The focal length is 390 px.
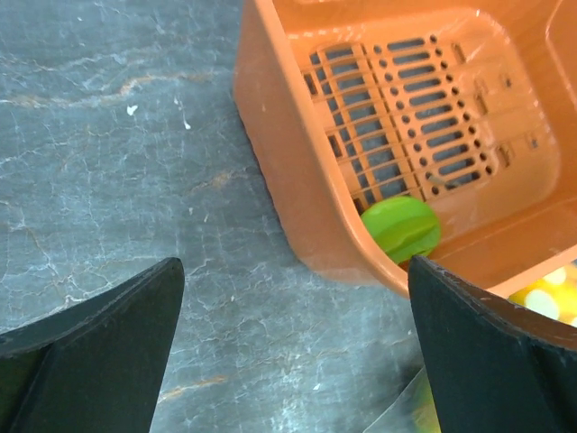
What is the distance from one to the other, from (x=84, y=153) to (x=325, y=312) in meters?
0.244

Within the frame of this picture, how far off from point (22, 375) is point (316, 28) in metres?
0.378

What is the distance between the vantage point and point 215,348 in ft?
1.045

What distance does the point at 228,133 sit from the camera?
0.359 meters

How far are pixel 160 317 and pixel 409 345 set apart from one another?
11.95 inches

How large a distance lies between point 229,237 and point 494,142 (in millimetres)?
306

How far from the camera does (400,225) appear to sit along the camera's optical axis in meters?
0.317

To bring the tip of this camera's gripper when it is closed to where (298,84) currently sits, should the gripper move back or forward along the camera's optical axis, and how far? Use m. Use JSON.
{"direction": "forward", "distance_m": 0.045}

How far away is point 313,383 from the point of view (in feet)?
1.099

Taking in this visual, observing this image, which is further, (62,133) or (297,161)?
(62,133)

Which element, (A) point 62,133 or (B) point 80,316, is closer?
(B) point 80,316

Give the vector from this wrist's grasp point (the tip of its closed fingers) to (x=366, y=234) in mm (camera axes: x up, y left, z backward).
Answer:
(10, -36, -40)

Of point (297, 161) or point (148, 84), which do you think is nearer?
point (297, 161)

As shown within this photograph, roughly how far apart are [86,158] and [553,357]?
33.8 cm

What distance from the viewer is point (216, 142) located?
35.4 cm

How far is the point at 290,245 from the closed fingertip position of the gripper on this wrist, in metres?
0.181

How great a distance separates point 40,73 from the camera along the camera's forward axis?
0.323 metres

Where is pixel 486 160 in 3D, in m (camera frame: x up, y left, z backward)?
(0.061, -0.215, -0.415)

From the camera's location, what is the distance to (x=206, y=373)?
1.026 feet

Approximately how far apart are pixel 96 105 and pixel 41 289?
0.153 m

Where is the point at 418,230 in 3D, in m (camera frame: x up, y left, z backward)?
(-0.012, -0.110, -0.324)

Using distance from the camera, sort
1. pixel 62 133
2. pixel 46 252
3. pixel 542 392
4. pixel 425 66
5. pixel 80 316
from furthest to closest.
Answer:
pixel 425 66, pixel 62 133, pixel 46 252, pixel 80 316, pixel 542 392

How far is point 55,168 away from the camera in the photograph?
312 millimetres

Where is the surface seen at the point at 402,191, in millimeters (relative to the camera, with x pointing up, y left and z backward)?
(24, -112, -381)

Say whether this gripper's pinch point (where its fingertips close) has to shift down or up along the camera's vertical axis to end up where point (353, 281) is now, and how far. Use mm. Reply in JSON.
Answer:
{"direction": "down", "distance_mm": 27}

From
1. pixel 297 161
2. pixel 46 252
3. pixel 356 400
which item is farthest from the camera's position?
pixel 356 400

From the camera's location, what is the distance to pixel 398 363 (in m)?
0.361
